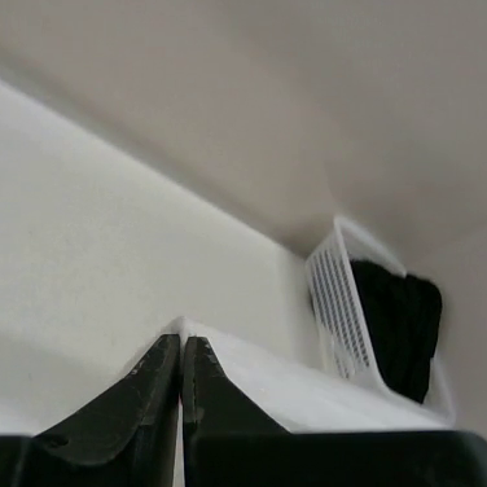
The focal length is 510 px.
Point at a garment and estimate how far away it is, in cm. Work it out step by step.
Location: (402, 305)
Endpoints: (394, 274), (425, 394)
Size in the image = √((425 − 394)² + (394 − 274)²) = 124 px
Real size ≈ 23.0 cm
Distance from the camera = focal length × real size / size in the image = 510 × 23.0 / 124 = 94.6 cm
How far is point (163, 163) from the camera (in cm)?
77.9
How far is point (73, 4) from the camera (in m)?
0.587
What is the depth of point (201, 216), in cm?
78.6
